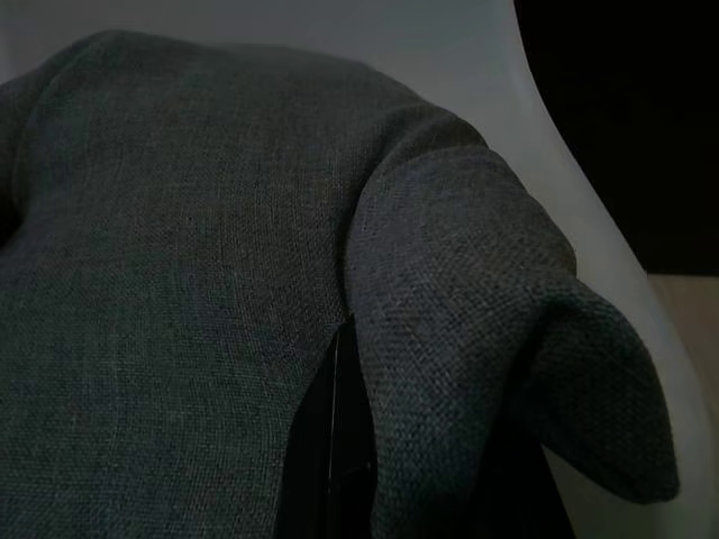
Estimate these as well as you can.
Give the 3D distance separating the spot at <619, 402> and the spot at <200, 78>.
about 5.8 inches

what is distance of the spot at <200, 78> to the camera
about 5.9 inches

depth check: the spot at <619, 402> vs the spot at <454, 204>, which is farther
the spot at <454, 204>

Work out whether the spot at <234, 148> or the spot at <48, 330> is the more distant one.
the spot at <234, 148>

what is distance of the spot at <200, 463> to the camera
about 3.5 inches

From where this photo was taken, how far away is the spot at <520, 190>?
about 4.0 inches

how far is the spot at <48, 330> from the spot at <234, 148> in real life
about 2.6 inches

